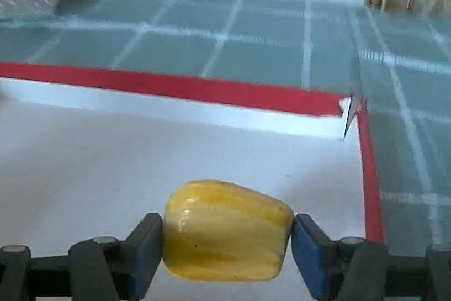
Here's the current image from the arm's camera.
The yellow chunk at (225, 231) less wide than 0.08 metres?
Yes.

Estimate the distance between the camera and the yellow chunk at (225, 231). Reply in plain English.
That's 0.122 metres.

